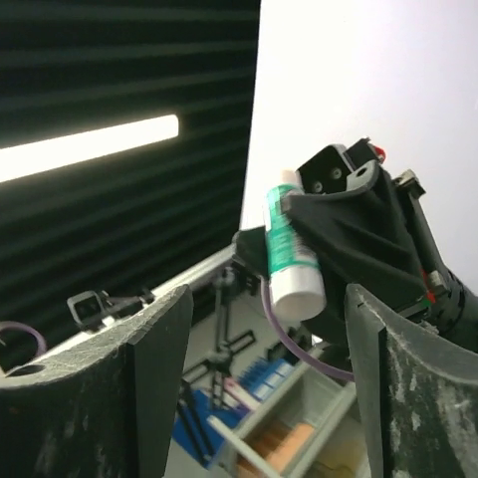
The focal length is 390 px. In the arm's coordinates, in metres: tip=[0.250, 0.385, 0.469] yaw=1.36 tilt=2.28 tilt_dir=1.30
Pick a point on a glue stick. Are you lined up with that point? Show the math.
Glue stick: at (298, 299)
Going straight down, the gripper lands at: (284, 304)
Gap right in the picture ≈ 0.003 m
Gap up in the picture ≈ -0.003 m
Picture right, in the arm's axes = (cos(yaw), sin(yaw)) = (cos(1.36), sin(1.36)) = (0.209, 0.978)
Picture up, in the arm's axes = (-sin(yaw), cos(yaw)) = (-0.978, 0.209)
Move = gap right · picture right + gap up · picture up = 0.003 · (0.209, 0.978) + (-0.003) · (-0.978, 0.209) = (0.004, 0.002) m
Target = tip + move = (0.250, 0.385) + (0.004, 0.002) = (0.254, 0.387) m
Distance to move = √(0.004² + 0.002²) = 0.004 m
Lined up (within 0.02 m)? 0.004 < 0.02, so yes
